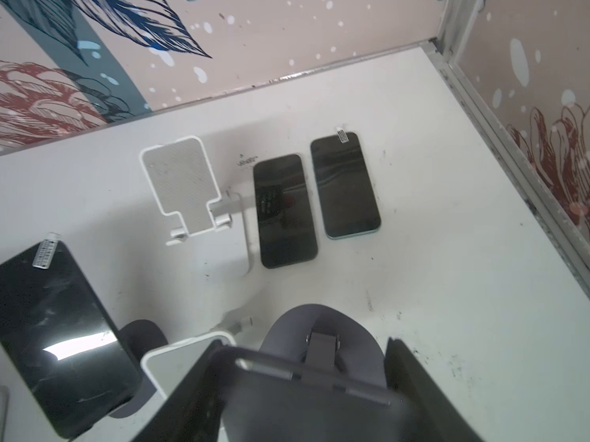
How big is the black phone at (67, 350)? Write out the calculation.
Actual size ~ 14.5 cm
Edge pixels: (11, 259), (106, 414)
Size in pixels = sqrt((106 - 11)**2 + (414 - 259)**2) = 182 px
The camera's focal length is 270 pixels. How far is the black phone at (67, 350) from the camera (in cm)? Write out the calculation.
Distance = focal length * actual size / size in pixels = 270 * 14.5 / 182 = 21.5 cm
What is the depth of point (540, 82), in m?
0.353
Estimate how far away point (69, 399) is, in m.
0.221
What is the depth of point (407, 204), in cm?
34.4
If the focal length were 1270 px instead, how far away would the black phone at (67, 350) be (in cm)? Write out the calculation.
Distance = focal length * actual size / size in pixels = 1270 * 14.5 / 182 = 101.2 cm
